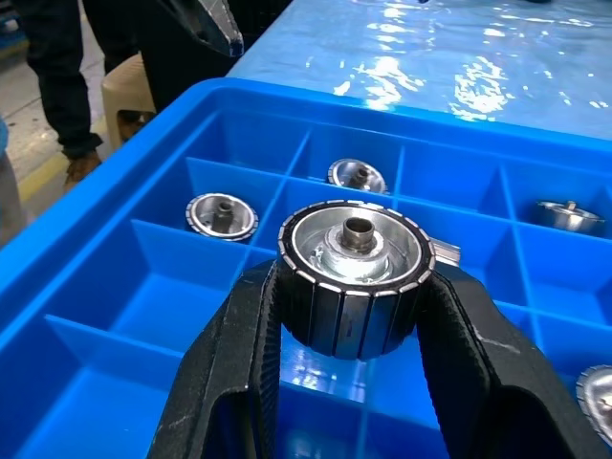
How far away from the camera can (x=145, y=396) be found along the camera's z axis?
13.1 cm

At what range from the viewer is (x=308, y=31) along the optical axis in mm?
451

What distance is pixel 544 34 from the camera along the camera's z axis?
480 millimetres

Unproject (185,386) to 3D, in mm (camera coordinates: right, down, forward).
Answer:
(-19, 25, 60)

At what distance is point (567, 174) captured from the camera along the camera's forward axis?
0.622 feet

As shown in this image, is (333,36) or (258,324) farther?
(333,36)

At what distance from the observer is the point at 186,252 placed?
0.16 m

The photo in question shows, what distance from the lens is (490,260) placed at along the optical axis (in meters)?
0.17

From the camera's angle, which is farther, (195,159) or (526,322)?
(195,159)

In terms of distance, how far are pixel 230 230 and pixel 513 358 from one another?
0.13m

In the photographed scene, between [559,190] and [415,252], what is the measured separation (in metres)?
0.15

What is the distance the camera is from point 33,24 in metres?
1.05

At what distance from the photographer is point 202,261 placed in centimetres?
15.7

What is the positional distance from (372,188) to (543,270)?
0.09m

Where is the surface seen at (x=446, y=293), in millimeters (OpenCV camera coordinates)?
(30, 13, 77)

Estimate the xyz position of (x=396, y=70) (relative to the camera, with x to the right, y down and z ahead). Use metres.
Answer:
(0.095, -0.161, 0.376)

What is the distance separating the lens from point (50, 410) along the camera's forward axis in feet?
0.41

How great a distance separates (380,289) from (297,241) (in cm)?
2.4

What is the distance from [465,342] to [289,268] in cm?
3.7

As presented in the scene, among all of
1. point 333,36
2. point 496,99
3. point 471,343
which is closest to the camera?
point 471,343

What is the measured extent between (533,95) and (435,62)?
0.10 metres

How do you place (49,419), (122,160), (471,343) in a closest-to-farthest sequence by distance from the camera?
(471,343), (49,419), (122,160)

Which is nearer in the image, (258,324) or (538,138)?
(258,324)
